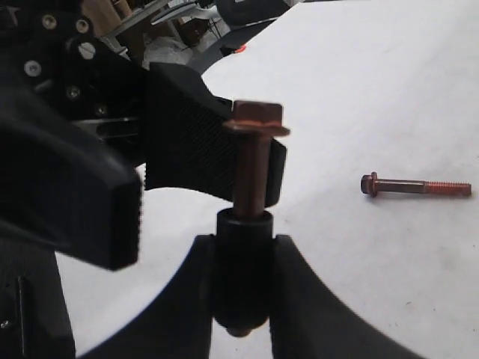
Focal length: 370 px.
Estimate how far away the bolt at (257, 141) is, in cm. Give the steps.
True size ~ 3.1 cm
Opposite edges: (253, 101), (264, 206)
Size in the image = sqrt((264 - 253)**2 + (206 - 101)**2) = 106 px
Depth = focal length * true size / size in the image = 370 * 3.1 / 106 = 10.8 cm
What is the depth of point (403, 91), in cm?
37.7
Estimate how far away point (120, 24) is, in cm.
218.9
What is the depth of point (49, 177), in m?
0.085
